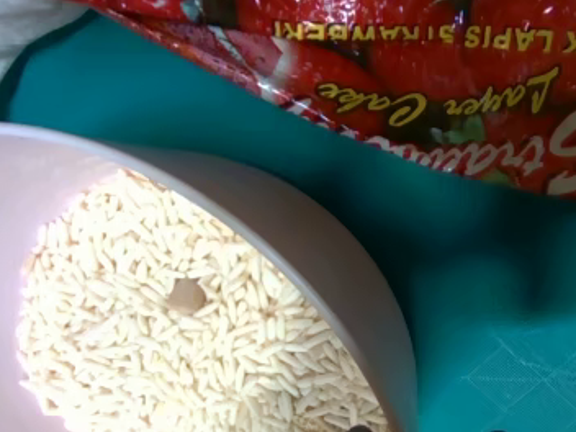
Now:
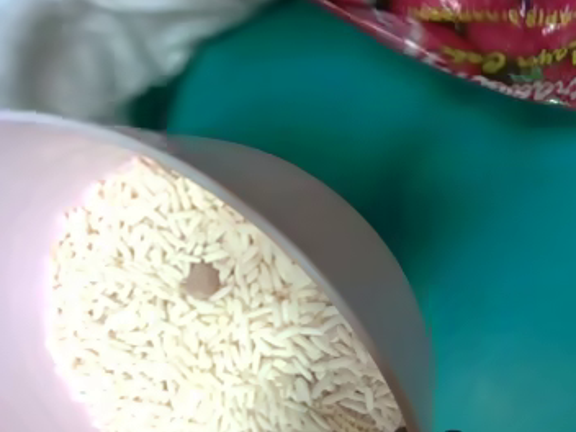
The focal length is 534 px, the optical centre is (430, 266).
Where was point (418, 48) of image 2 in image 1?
[278, 92]
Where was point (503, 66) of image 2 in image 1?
[422, 115]
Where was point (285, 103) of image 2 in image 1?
[149, 139]
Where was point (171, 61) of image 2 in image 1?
out of view
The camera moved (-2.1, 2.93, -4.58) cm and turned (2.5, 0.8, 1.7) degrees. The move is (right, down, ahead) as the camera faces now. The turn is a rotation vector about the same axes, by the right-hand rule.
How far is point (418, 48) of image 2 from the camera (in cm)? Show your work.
Match in image 1: (278, 92)
Lens distortion: small
Corrected for the turn = (278, 92) rotated by (-2.5, -0.8, -1.7) degrees = (267, 121)
Parallax in x = 267 - 418 = -151 px
Pixels from centre = 267 - 430 = -163 px
Depth = (focal length × move right - pixels from centre × move ahead) / parallax = (534 × (-2.1) - (-163) × (-4.58)) / (-151) = (-1121.4 - 746.54) / (-151) = -1867.94 / (-151) = 12.4 cm
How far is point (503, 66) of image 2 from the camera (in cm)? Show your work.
Match in image 1: (422, 115)
Lens distortion: small
Corrected for the turn = (422, 115) rotated by (-2.5, -0.8, -1.7) degrees = (411, 140)
Parallax in x = 411 - 503 = -92 px
Pixels from centre = 411 - 430 = -19 px
Depth = (focal length × move right - pixels from centre × move ahead) / parallax = (534 × (-2.1) - (-19) × (-4.58)) / (-92) = (-1121.4 - 87.02) / (-92) = -1208.42 / (-92) = 13.1 cm
